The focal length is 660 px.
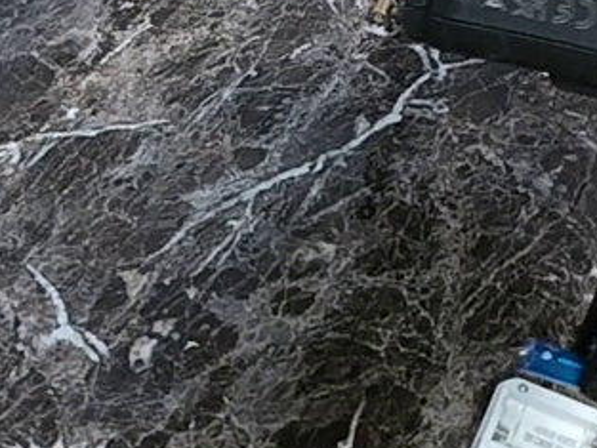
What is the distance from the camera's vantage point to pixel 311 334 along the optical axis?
27.4cm

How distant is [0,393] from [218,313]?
0.110m

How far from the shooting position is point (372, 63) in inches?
13.99

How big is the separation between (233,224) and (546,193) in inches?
5.90

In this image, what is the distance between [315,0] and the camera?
15.42 inches

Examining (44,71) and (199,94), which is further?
(44,71)

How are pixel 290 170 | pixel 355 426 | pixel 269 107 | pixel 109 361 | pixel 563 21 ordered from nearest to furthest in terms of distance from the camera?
pixel 563 21
pixel 355 426
pixel 109 361
pixel 290 170
pixel 269 107

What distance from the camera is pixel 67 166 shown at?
13.47 inches

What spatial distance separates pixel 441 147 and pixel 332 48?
0.093m

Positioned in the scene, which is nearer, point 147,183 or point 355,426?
point 355,426

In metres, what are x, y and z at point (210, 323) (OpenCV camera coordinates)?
(-0.039, 0.043, 0.282)

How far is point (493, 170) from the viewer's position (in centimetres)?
30.8

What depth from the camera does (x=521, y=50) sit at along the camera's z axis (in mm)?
115

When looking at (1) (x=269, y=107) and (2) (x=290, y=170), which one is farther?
(1) (x=269, y=107)

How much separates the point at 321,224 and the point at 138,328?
96 millimetres

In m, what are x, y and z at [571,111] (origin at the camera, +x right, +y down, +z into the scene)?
(0.144, -0.061, 0.323)

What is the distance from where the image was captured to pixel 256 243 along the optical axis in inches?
11.87

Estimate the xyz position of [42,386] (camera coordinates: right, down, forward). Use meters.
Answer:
(-0.116, 0.071, 0.274)

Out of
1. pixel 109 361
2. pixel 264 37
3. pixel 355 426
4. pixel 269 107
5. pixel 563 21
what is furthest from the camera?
pixel 264 37

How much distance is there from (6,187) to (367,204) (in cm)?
19.8

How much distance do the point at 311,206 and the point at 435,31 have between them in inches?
7.64

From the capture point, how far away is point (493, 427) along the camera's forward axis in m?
0.229

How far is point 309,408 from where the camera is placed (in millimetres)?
256
